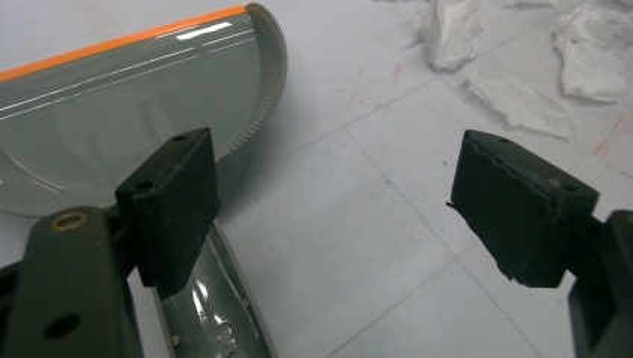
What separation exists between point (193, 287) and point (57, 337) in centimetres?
6.5

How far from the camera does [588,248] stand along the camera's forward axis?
0.067 meters

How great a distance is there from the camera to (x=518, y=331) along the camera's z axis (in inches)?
5.38

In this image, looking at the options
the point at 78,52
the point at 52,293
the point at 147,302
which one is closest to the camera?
the point at 52,293

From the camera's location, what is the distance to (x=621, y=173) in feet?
0.585

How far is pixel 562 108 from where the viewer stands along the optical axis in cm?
20.1

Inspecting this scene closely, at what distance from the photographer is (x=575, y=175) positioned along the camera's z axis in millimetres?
177

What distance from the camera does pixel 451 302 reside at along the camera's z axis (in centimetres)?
14.2

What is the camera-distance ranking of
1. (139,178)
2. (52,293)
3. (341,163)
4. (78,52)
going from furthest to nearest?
1. (78,52)
2. (341,163)
3. (139,178)
4. (52,293)

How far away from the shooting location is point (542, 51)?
226 mm

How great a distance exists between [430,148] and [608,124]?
11.4 centimetres

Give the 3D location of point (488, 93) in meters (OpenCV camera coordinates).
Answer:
(0.112, -0.055, 0.206)

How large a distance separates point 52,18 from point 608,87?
0.373 metres

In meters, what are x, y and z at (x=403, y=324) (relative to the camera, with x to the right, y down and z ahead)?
(0.038, 0.062, 0.137)

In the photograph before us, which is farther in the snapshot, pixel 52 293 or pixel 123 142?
pixel 123 142

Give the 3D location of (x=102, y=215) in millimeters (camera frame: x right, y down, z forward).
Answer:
(-46, 8, 70)

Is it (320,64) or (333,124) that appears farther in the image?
(320,64)

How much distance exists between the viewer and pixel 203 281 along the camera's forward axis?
112 mm

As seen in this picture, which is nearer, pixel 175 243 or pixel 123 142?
pixel 175 243

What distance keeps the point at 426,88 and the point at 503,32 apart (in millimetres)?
90

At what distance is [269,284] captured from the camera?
14.3 centimetres

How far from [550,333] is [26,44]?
1.105ft

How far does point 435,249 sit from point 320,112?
0.100 m
